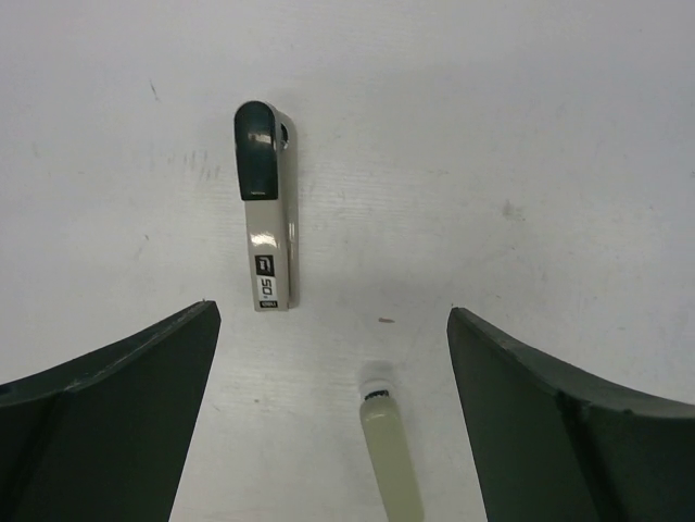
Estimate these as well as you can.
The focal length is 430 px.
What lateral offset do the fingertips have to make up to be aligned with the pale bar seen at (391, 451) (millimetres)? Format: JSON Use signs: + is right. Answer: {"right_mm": 38}
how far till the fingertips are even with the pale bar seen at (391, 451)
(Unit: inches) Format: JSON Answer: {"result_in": 0.3}
